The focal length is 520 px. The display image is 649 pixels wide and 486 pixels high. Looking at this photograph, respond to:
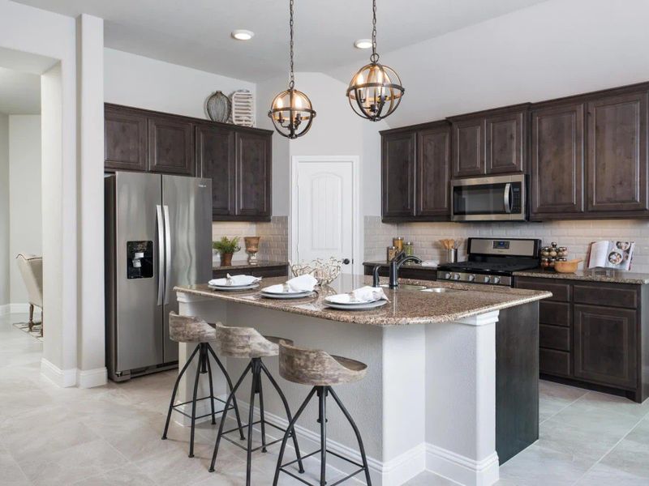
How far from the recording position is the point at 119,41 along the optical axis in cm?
493

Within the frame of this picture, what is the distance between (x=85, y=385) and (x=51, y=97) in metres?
2.44

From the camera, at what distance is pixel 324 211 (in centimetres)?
594

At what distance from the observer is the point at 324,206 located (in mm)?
5938

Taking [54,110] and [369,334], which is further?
[54,110]

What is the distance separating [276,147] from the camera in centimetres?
606

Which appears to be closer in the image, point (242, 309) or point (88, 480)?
point (88, 480)

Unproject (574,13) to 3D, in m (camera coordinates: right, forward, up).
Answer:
(1.88, 3.93, 1.73)

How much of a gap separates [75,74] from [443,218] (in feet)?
12.1

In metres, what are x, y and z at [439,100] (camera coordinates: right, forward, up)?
(1.18, 5.38, 1.46)

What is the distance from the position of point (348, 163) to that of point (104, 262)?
279 cm

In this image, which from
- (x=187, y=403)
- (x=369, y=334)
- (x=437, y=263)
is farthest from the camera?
(x=437, y=263)

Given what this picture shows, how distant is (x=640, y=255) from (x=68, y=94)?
16.2ft

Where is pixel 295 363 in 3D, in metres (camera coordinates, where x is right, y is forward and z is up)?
(-0.13, 2.29, -0.53)

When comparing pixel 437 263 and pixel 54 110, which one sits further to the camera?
pixel 437 263

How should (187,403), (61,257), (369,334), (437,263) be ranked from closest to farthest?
1. (369,334)
2. (187,403)
3. (61,257)
4. (437,263)

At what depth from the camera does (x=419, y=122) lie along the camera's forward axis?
5774 millimetres

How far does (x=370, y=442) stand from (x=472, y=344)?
2.35 feet

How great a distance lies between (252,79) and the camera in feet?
20.2

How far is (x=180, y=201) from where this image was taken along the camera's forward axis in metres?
4.74

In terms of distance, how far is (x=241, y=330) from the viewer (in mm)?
2609

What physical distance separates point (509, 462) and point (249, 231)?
4.17m

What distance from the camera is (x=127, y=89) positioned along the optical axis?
17.3 feet
